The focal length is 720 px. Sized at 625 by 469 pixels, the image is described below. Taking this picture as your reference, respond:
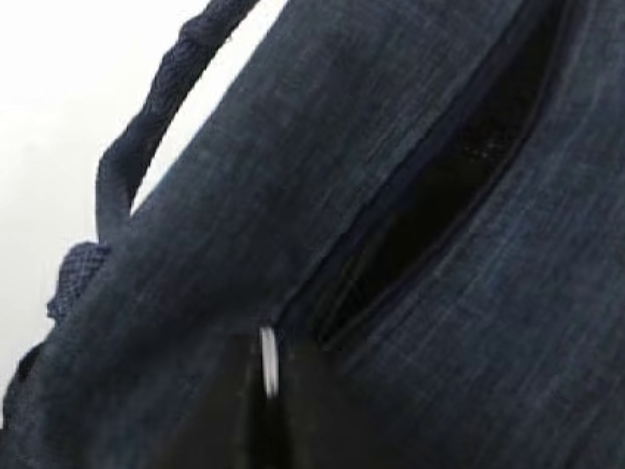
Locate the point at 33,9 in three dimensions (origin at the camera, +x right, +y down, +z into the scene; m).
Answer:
(-0.192, -0.155, 0.490)

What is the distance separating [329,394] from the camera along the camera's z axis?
95 millimetres

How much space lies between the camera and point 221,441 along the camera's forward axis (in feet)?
0.274

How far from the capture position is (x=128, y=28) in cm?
46.1

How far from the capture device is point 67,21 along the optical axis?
47.7cm

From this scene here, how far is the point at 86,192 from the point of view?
0.423 m

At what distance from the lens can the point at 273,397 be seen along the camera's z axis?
0.341ft

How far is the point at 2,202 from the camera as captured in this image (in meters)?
0.437

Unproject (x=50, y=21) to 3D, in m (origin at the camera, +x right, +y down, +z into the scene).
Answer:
(-0.177, -0.144, 0.481)

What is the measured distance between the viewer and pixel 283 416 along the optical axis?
95 mm

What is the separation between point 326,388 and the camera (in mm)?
97

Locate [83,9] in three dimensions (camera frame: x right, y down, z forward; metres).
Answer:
(-0.153, -0.150, 0.478)
